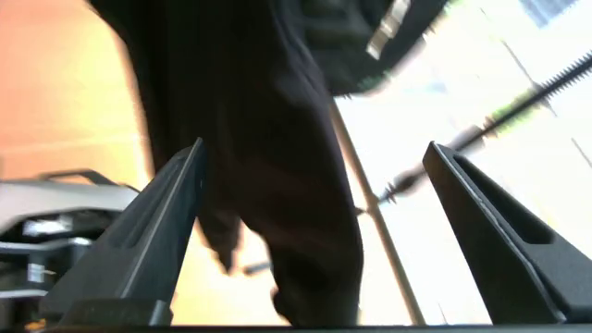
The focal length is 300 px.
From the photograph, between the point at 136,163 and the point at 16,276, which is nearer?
the point at 16,276

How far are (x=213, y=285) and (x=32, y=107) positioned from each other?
0.997 meters

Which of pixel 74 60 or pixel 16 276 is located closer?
pixel 16 276

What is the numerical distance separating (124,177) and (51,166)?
0.847 feet

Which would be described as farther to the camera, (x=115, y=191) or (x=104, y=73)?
(x=104, y=73)

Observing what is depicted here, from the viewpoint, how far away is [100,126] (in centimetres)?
119.8

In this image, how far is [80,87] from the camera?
1.246 metres

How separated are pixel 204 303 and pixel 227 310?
82mm

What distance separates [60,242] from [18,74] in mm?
851

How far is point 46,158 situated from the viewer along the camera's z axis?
1.108 meters

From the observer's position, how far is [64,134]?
1155mm

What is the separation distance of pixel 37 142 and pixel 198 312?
0.879 meters

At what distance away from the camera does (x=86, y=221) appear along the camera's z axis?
34.22 inches

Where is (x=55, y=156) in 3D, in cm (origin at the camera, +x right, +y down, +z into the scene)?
(-88.7, -4.1, 111.7)

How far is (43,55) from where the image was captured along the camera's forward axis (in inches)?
49.97

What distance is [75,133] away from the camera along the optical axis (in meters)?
1.165

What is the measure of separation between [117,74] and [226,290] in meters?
1.033

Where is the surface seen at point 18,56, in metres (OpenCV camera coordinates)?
(-1.139, -0.466, 1.244)

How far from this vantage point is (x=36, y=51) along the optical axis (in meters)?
1.270

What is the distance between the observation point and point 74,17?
1.378 metres

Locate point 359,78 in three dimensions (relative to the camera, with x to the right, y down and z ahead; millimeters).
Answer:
(173, -224, 746)
